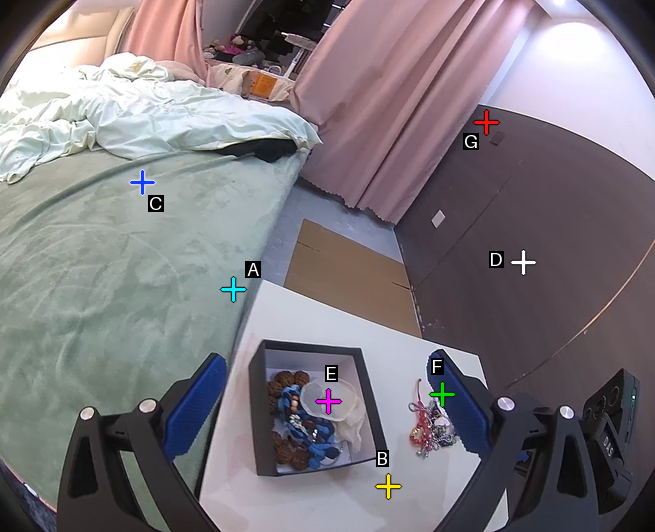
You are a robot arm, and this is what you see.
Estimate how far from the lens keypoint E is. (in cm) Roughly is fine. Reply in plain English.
About 23cm from the camera.
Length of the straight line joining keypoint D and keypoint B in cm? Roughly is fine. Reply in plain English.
My estimate is 89cm.
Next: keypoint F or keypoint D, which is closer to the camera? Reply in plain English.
The closer one is keypoint F.
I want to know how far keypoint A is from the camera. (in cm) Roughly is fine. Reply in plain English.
31cm, roughly.
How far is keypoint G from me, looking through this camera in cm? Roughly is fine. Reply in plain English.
Somewhere near 109cm.
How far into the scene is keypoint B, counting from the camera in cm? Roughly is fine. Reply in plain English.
Somewhere near 20cm.
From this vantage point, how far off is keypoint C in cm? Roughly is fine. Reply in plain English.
Around 35cm.
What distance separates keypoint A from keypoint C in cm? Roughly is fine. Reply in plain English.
Around 30cm.
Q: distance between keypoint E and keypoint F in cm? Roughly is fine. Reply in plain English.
Close to 16cm.
